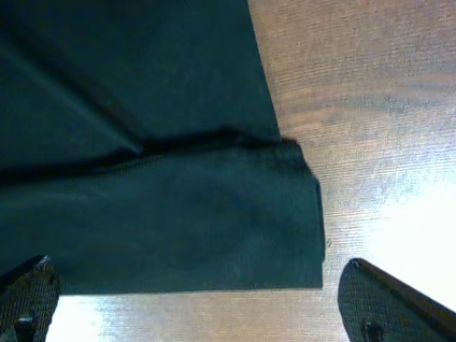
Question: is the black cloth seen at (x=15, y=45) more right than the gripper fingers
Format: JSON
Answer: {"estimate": false}

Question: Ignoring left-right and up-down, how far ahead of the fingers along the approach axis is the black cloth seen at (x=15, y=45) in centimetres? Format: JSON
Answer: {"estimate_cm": 22.2}

